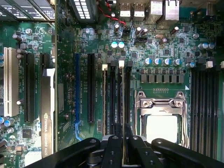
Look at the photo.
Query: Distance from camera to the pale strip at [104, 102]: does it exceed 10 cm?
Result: Yes.
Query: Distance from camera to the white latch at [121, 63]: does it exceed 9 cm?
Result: Yes.
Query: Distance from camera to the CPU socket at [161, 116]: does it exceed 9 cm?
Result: Yes.
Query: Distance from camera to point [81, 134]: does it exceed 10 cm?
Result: Yes.
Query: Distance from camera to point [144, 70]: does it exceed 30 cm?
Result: No.
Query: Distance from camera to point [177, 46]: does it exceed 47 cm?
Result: No.
